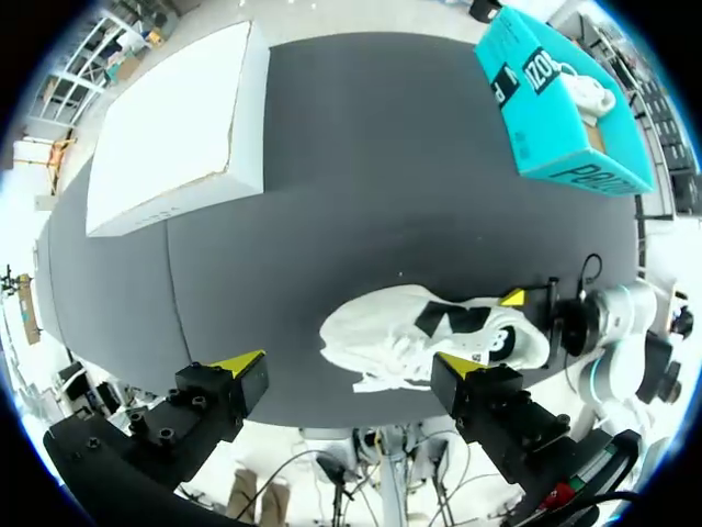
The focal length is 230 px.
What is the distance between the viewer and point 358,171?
0.938 ft

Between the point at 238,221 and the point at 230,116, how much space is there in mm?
150

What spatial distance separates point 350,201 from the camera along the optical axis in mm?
291

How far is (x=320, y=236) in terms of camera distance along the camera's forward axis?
298 mm

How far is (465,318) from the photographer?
0.239m

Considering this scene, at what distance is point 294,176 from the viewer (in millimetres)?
288

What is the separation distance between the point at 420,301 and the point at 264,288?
0.209 meters

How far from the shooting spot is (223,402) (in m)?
0.064

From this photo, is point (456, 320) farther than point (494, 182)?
No

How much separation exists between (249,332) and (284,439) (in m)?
1.428

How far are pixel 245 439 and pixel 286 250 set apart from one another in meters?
1.749

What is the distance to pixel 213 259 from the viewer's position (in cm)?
30.5

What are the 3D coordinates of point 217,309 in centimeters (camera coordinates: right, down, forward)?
(-20.8, 6.2, 31.5)

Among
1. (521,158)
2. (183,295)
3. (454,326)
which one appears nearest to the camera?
(454,326)

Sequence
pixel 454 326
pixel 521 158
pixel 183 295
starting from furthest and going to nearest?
pixel 183 295 → pixel 521 158 → pixel 454 326

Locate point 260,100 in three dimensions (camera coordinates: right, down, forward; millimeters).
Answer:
(-132, -245, 252)

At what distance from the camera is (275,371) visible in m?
0.326

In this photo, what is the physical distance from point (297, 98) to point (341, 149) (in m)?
0.118

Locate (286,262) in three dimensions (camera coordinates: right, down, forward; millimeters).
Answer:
(-87, -9, 303)

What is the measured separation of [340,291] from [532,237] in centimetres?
31.9

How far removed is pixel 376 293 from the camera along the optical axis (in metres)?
0.289

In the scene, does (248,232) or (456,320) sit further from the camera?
(248,232)

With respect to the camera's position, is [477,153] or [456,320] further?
[477,153]
